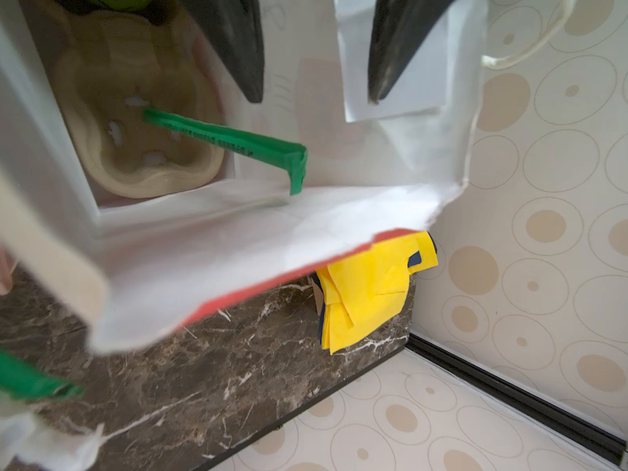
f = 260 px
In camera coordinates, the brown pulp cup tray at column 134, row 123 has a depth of 24 centimeters.
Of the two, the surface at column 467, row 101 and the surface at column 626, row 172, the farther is the surface at column 626, row 172.
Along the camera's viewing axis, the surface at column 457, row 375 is 61 centimeters out.
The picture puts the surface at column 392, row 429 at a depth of 47 centimeters.
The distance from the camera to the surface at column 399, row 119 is 11 centimeters.
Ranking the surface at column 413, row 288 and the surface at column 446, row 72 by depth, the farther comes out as the surface at column 413, row 288.
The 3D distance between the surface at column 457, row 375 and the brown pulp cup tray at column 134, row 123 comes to 73 centimeters.
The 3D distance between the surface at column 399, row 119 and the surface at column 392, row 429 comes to 53 centimeters.
